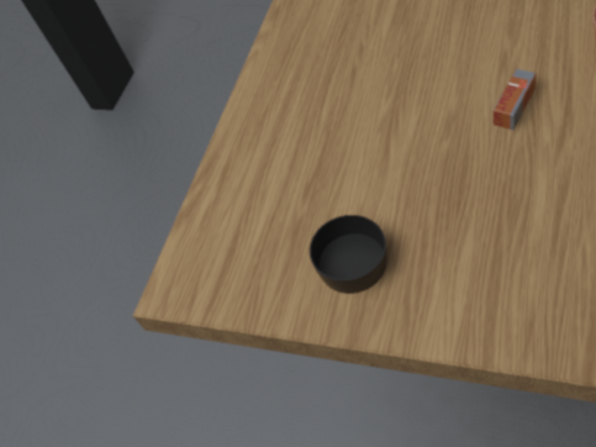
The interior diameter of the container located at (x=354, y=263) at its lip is 2.3 inches.
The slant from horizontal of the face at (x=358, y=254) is 0 degrees.
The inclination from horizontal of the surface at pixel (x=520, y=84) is 1 degree.
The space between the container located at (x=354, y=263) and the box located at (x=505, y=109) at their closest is 6.0 inches.
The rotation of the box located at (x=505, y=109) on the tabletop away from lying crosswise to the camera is 58 degrees.
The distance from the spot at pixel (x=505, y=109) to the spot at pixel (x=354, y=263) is 7.5 inches.
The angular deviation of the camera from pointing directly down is 37 degrees.
